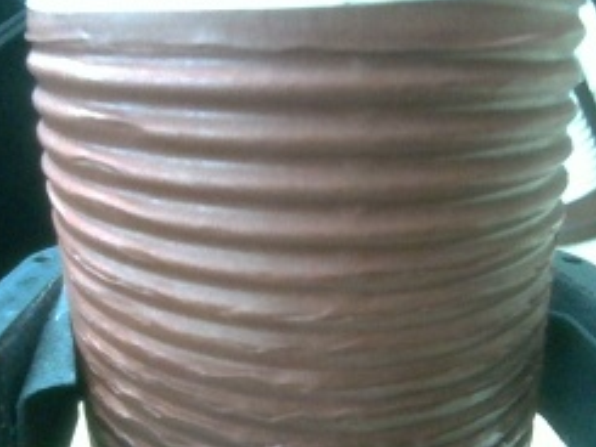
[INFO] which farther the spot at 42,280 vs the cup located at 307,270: spot at 42,280
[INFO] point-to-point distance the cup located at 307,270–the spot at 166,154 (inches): 0.7
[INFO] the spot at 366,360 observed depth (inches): 2.3
